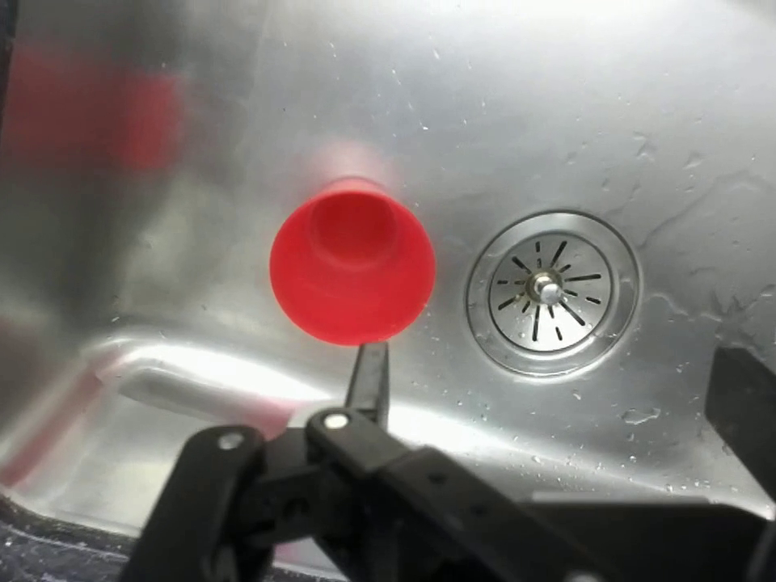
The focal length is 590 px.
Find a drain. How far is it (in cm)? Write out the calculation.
Position in the image: (552, 288)
Edges: (468, 293), (636, 293)
Apparent span = 636 - 468 = 168 px
True span ~ 10.9 cm
Depth = focal length * true span / apparent span = 590 * 10.9 / 168 = 38.3 cm
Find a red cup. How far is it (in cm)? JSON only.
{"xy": [351, 251], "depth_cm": 35.4}
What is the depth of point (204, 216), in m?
0.344
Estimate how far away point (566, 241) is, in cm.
36.7
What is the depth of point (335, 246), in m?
0.353
